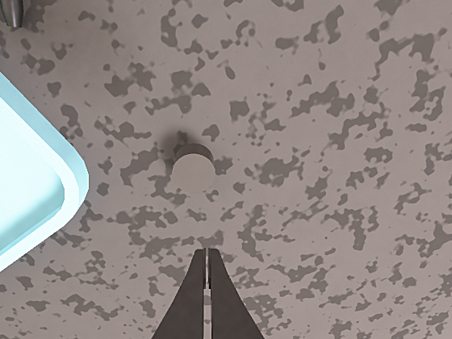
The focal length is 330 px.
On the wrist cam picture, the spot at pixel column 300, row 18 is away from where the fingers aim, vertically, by 0.072 m up.
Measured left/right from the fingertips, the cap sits 0.007 m to the left.
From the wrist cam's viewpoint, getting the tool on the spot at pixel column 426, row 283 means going down.
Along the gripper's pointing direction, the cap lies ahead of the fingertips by 0.070 m.
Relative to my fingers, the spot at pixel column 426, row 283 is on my right.
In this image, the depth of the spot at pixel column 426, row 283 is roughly 0.239 m.
